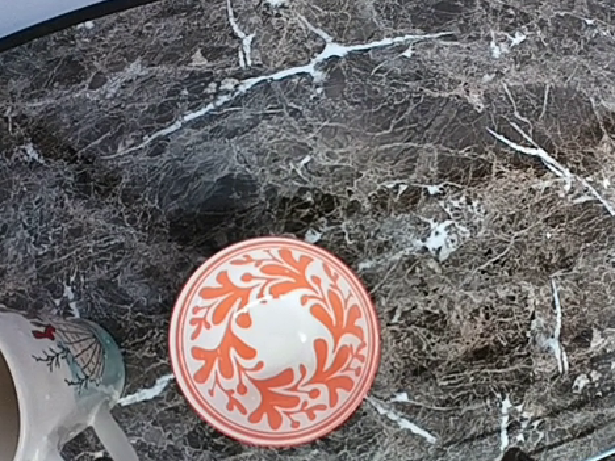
Depth reading at the point at (461, 348)? No need to be exact. Tell me briefly.
Somewhere near 29 cm.

What's the depth of the point at (447, 166) in this frame? No need to be exact. Tell me briefly.
Estimated at 31 cm.

So how far away from us is the point at (80, 398) in this picture? No need to be exact. Tell me briefly.
Somewhere near 21 cm.

How far is the point at (423, 241) to the point at (80, 398)? No need to be exact. Tell me briefly.
Roughly 24 cm.

